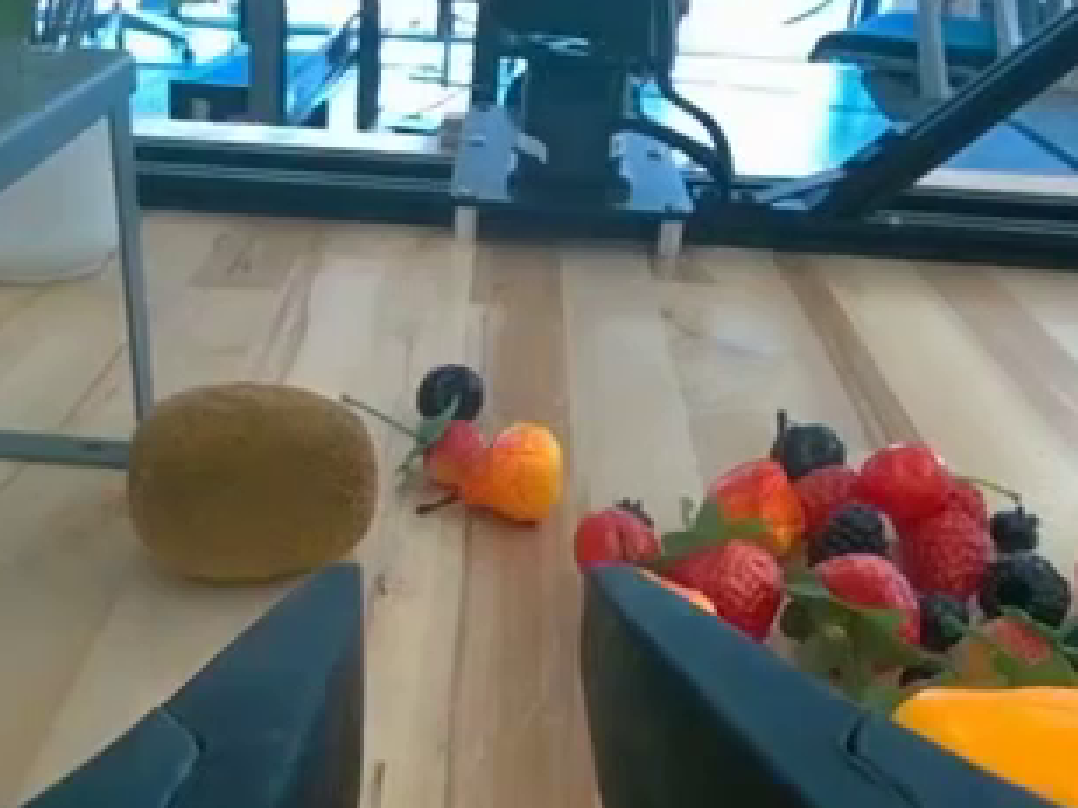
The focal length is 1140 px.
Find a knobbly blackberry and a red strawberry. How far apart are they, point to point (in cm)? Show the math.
Knobbly blackberry: at (1023, 582), depth ≈ 31.7 cm
Red strawberry: at (736, 575), depth ≈ 29.9 cm
Difference in the image plane ≈ 8.7 cm
Depth difference = 31.7 - 29.9 = 1.8 cm
Distance = √(difference in the image plane² + depth difference²) = √(8.7² + 1.8²) = 8.9 cm
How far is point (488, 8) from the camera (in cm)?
57.3
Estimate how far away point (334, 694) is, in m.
0.079
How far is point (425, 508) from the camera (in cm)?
37.0
